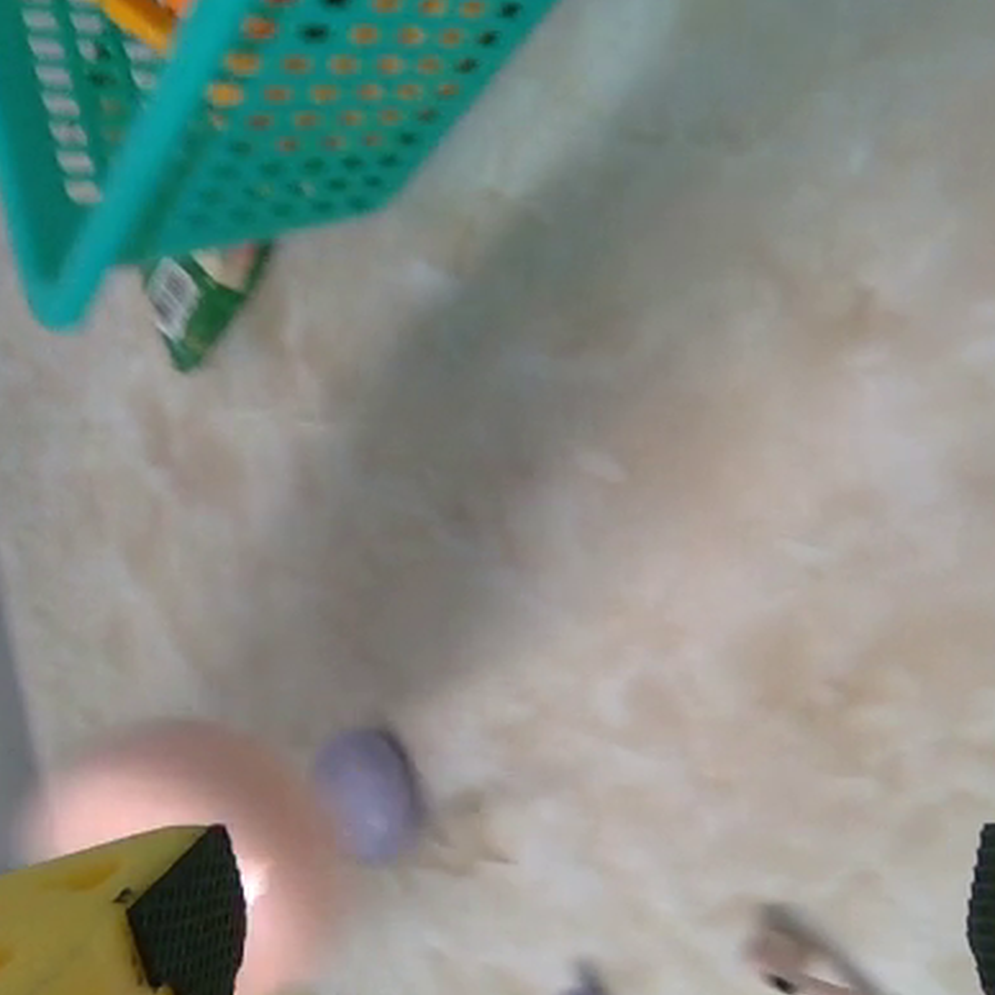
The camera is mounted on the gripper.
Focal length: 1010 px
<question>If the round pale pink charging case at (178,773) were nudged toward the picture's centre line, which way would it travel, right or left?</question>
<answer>Right.</answer>
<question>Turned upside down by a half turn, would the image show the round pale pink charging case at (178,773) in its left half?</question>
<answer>No.</answer>
